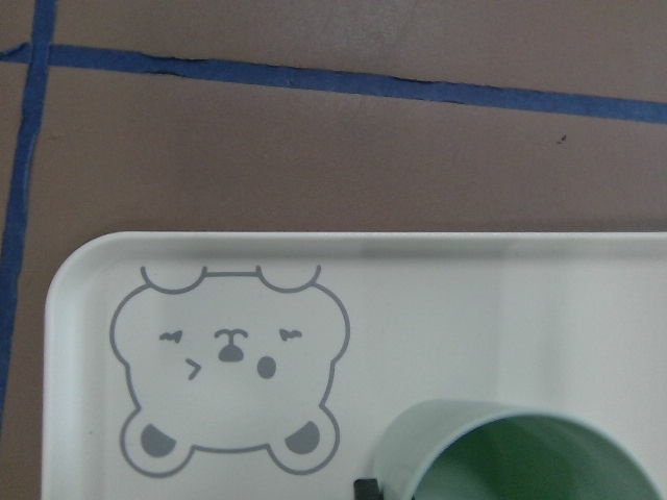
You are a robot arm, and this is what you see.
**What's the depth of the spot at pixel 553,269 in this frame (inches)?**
8.6 inches

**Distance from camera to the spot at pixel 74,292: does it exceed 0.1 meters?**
yes

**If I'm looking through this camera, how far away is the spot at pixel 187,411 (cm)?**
20.8 centimeters

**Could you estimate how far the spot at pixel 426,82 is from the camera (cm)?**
22.3 centimeters

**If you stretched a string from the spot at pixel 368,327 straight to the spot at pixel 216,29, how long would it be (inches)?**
6.0 inches

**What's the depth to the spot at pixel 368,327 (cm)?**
21.4 centimeters

